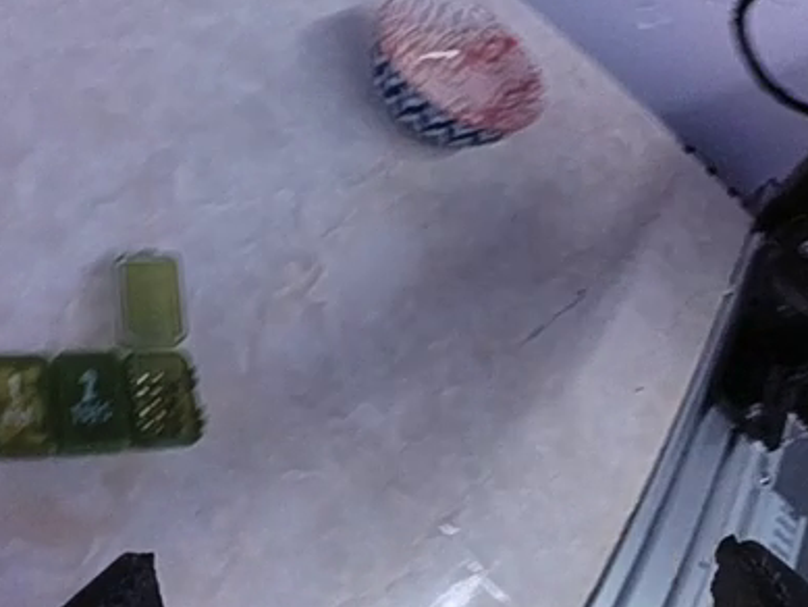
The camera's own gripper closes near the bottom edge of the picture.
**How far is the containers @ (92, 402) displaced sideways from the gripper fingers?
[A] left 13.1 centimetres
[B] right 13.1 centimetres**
A

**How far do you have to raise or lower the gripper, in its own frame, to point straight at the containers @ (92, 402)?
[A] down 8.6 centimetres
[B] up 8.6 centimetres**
A

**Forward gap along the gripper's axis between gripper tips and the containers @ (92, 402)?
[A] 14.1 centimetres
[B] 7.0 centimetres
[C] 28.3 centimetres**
A

